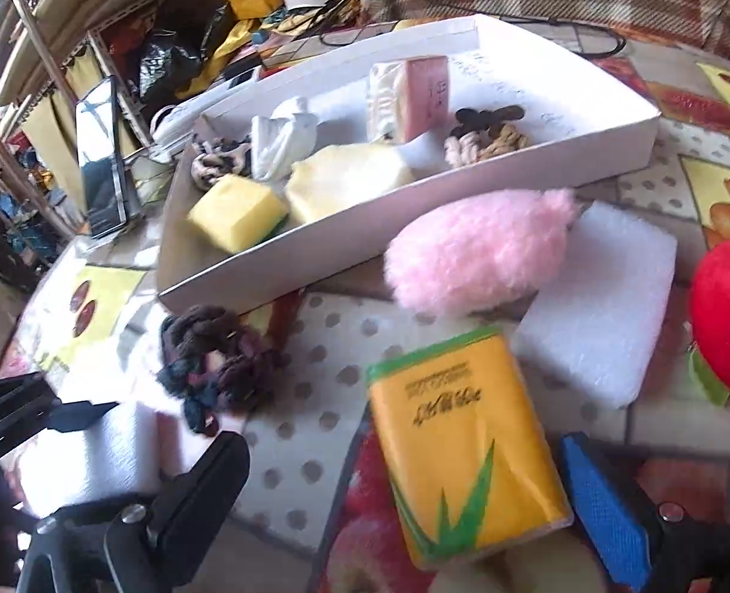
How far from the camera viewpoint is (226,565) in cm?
12.3

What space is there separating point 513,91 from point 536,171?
0.140 meters

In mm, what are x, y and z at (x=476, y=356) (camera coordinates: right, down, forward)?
(36, 19, 116)

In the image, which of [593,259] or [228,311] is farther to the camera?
[228,311]

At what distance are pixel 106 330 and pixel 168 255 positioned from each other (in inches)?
4.39

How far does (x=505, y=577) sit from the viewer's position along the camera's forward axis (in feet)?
0.305

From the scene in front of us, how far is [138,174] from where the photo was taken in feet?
1.155

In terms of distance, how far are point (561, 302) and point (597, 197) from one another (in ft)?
0.311

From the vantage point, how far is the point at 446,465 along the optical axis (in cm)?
9.9

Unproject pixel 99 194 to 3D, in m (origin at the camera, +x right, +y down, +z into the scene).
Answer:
(-0.272, -0.109, 0.295)

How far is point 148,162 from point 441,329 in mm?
369

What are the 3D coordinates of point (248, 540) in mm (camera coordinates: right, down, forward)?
(-54, 103, 128)

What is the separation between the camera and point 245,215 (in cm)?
19.8

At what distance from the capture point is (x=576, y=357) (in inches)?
4.46

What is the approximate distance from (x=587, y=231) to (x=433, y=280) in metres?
0.079

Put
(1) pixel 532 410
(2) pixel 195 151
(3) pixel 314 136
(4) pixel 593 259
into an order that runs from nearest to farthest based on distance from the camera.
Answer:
(1) pixel 532 410
(4) pixel 593 259
(3) pixel 314 136
(2) pixel 195 151

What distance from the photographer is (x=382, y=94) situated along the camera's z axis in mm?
182

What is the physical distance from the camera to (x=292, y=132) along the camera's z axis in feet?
0.736

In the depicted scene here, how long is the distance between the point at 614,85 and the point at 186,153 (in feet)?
1.060

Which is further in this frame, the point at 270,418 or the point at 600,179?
the point at 600,179

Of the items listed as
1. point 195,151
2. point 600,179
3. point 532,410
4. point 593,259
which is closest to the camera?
point 532,410

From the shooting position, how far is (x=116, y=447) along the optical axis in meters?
0.153

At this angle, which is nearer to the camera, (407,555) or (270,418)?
(407,555)
